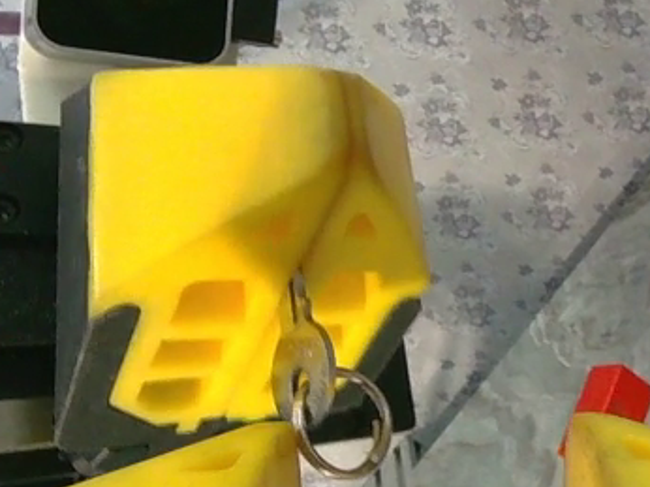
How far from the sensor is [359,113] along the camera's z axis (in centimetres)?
9.2

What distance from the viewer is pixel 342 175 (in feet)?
0.295

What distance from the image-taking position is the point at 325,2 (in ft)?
2.004

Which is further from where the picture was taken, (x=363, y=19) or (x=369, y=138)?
(x=363, y=19)

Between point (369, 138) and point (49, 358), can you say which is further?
point (49, 358)

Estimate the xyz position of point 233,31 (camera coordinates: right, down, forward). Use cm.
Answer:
(-2.2, -5.2, 17.9)

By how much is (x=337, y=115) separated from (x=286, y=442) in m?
0.040

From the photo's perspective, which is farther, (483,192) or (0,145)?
(483,192)

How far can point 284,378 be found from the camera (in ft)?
0.342

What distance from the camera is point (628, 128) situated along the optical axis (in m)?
0.633

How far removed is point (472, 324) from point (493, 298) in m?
0.032

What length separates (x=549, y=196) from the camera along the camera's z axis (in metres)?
0.652

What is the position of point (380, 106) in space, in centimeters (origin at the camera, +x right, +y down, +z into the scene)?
(0.8, -1.9, 10.2)

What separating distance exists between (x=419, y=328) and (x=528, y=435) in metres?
0.181

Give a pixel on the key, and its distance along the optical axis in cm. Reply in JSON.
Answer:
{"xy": [303, 358], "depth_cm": 10.2}

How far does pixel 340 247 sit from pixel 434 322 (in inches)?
23.57

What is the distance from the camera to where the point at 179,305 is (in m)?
0.102

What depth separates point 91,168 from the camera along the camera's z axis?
100 mm
